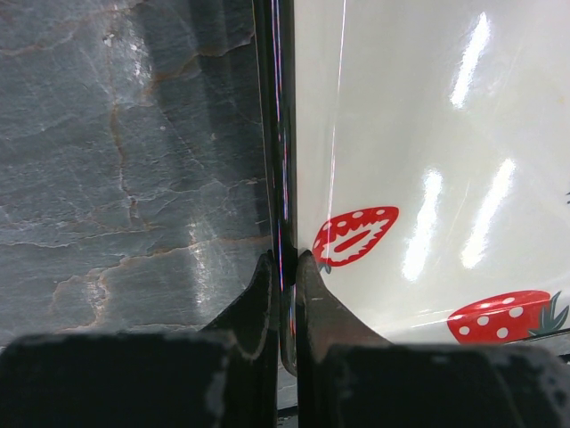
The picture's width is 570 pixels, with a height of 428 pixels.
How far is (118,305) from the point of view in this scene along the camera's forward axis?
0.546 ft

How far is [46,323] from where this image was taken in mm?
167

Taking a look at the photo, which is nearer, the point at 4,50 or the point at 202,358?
the point at 202,358

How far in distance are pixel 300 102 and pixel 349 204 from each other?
0.151ft

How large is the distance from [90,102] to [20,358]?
8.9cm

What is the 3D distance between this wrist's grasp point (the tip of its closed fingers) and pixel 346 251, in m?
0.027

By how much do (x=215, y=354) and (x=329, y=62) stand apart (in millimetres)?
94

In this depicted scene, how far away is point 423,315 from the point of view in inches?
8.24

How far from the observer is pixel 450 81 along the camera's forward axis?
4.62 inches

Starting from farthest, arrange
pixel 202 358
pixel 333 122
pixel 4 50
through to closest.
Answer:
1. pixel 333 122
2. pixel 4 50
3. pixel 202 358

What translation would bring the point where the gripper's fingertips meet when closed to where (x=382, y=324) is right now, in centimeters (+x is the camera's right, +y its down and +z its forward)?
(5.1, 4.1, 5.9)

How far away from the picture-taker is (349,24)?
0.101 metres

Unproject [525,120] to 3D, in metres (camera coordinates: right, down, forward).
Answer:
(0.084, -0.033, 0.132)

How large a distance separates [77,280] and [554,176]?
7.68 inches

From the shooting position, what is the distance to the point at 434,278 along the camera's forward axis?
18.8 cm

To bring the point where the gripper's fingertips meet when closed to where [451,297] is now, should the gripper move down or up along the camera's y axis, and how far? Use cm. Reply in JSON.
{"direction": "down", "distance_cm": 2.5}

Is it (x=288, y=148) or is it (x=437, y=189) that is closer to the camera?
(x=288, y=148)

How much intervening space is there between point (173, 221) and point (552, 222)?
168 mm

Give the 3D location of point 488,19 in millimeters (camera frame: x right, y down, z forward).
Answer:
(57, -54, 106)

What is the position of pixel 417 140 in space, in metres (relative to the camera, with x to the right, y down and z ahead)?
(0.045, -0.025, 0.130)

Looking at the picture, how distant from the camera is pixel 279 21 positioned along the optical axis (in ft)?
0.320

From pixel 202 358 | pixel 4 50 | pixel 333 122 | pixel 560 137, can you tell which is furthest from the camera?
pixel 560 137

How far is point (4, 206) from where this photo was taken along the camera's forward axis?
0.124 meters

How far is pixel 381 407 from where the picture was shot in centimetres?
3.0

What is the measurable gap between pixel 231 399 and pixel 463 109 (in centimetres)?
12.1

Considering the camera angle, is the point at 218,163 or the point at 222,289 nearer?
the point at 218,163

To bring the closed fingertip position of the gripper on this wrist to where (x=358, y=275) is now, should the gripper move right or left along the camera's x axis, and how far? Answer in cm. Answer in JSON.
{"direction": "right", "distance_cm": 3.2}
